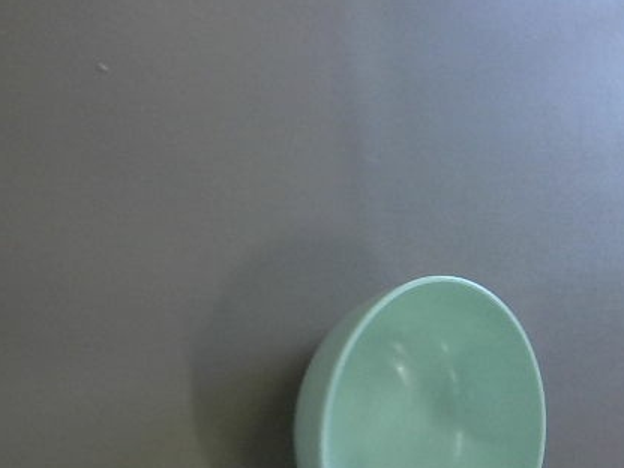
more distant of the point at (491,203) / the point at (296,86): point at (491,203)
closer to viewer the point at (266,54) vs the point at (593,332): point at (266,54)
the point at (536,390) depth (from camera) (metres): 0.346
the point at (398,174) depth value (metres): 0.385
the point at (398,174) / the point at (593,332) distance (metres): 0.193
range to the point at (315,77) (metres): 0.360
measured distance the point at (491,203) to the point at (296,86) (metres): 0.150
